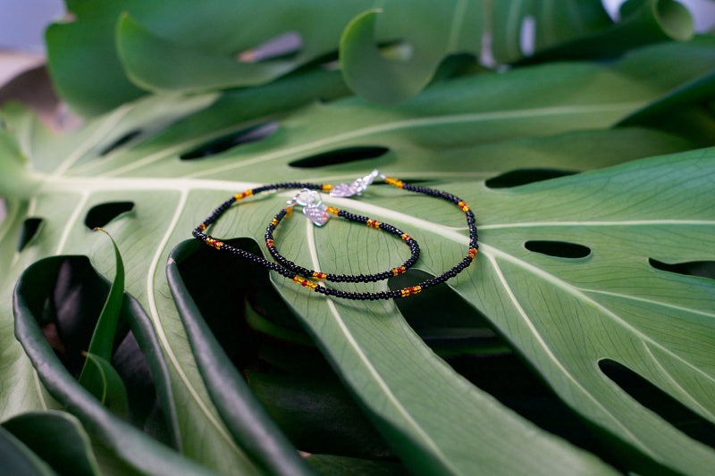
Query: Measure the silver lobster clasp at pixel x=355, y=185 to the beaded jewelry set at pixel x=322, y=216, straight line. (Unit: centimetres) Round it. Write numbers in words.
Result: two centimetres
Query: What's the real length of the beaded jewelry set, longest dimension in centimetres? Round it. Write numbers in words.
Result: nine centimetres
